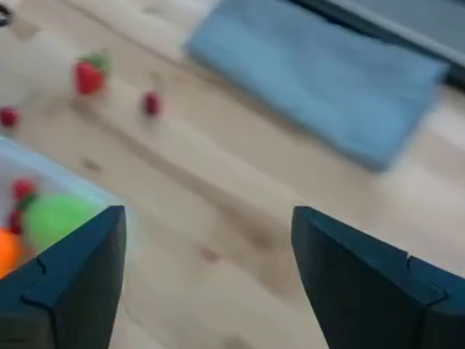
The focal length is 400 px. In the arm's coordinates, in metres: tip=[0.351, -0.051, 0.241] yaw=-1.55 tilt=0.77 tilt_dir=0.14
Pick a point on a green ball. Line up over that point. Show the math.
Green ball: at (56, 213)
Spot straight below the gripper: (227, 293)
Offset right in the image ≈ -0.137 m
Offset up in the image ≈ 0.059 m
Image right, in the arm's axes = (cos(yaw), sin(yaw)) = (cos(-1.55), sin(-1.55)) = (0.021, -1.000)
Image up, in the arm's axes = (-sin(yaw), cos(yaw)) = (1.000, 0.021)
Move = offset right × image right + offset up × image up = -0.137 × (0.021, -1.000) + 0.059 × (1.000, 0.021) = (0.056, 0.138) m
Goal = tip + move = (0.351, -0.051) + (0.056, 0.138) = (0.407, 0.087) m
Distance to move = √(0.056² + 0.138²) = 0.149 m
Already lined up (within 0.02 m)? 0.149 ≥ 0.02, so no
